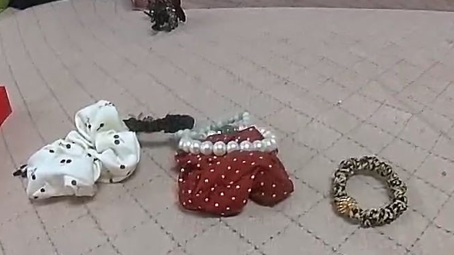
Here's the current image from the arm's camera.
Q1. Should the camera pan left to bring the white scrunchie at (x=99, y=151) to the centre of the shot?
A1. yes

Q2. Someone meant to say 'the right one' of the cherry scrunchie at (x=217, y=186) and the white scrunchie at (x=99, y=151), as the camera sees them, but said 'the left one' by mistake. Which did they intend, the white scrunchie at (x=99, y=151) or the cherry scrunchie at (x=217, y=186)?
A2. the cherry scrunchie

